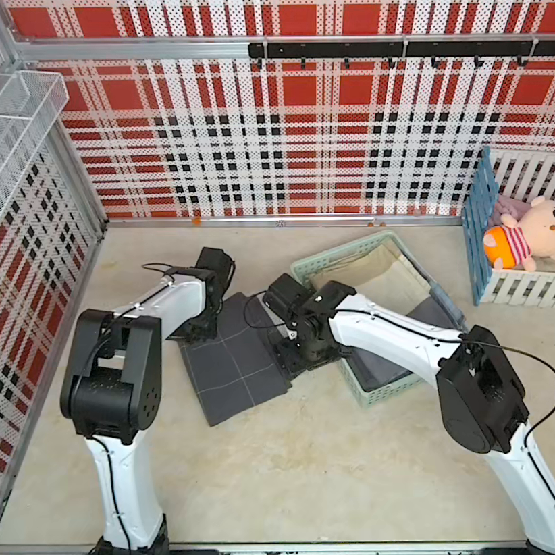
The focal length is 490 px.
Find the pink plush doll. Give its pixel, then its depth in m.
(527, 231), 0.987 m
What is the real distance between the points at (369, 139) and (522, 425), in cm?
72.4
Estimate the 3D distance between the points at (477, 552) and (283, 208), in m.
0.857
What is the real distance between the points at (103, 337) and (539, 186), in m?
0.991
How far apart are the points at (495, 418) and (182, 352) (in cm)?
60.9
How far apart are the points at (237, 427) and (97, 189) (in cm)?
69.0
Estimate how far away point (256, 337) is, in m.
1.008
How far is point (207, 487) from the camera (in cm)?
83.6
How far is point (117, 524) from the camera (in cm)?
61.8
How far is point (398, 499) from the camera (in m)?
0.825
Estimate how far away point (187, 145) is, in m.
1.124
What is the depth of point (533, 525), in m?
0.639
